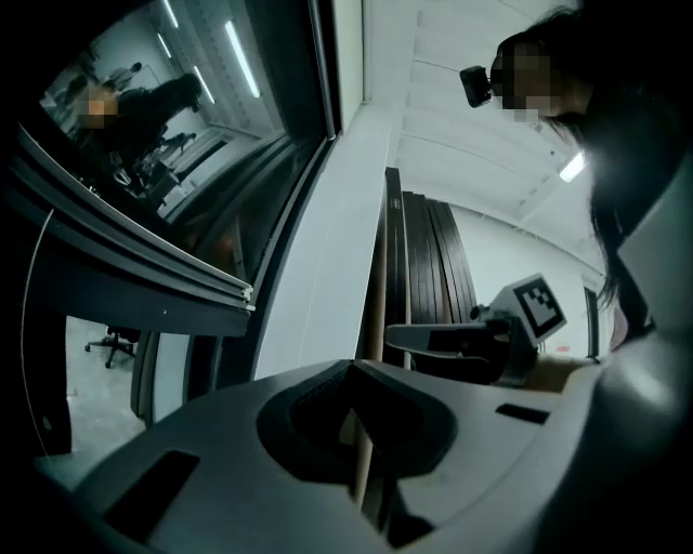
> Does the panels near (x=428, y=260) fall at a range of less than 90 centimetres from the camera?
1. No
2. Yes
2. Yes
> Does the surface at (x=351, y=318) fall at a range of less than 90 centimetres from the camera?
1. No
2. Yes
2. Yes
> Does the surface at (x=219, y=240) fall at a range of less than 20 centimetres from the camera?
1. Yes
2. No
2. No
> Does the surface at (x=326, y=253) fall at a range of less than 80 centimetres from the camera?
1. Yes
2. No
1. Yes
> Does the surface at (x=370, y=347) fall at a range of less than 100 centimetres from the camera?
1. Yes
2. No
1. Yes
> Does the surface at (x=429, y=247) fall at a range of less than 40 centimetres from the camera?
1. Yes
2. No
2. No
